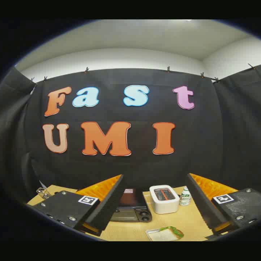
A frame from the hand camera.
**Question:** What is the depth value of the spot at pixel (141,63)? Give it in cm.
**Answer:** 149.7 centimeters

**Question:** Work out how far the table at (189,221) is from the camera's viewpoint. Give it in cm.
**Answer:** 32.3 centimeters

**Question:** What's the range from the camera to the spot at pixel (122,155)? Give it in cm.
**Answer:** 76.1 centimeters

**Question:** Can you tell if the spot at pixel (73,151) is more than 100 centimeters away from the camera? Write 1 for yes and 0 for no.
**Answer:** 0

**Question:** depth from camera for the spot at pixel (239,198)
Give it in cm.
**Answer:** 4.4 centimeters

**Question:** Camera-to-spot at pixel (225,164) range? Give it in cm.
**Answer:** 71.1 centimeters

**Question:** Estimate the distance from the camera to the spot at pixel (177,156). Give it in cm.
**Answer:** 75.1 centimeters

